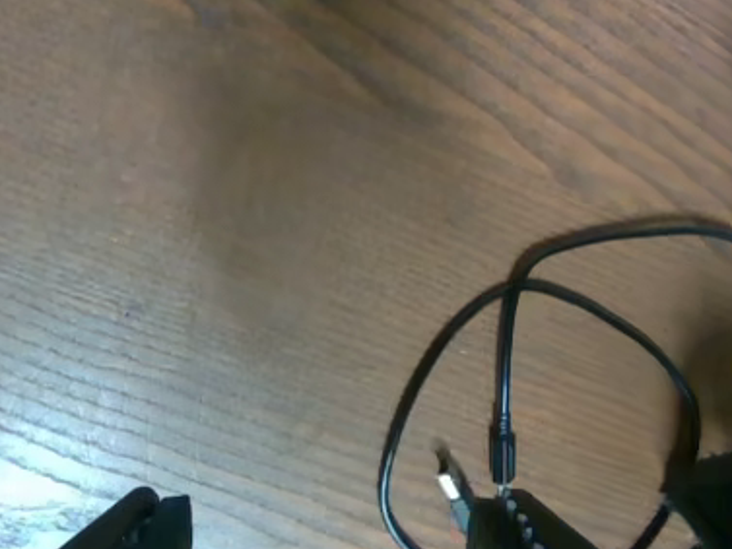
- What's the z-distance of the spot at pixel (505, 86) from the camera?
- Roughly 0.274 metres.
- How far from the camera would you say the spot at pixel (214, 226) is?
- Roughly 0.241 metres.
- What's the distance from my viewpoint to the spot at pixel (57, 175)?
- Roughly 0.225 metres.
- Judging from the image, how far is the spot at pixel (57, 175) from the spot at pixel (579, 367)?
- Roughly 0.232 metres.
- please estimate depth for the spot at pixel (133, 282)
- Roughly 0.233 metres.
- How far from the camera would you say the spot at pixel (666, 134) is?
- Roughly 0.298 metres.
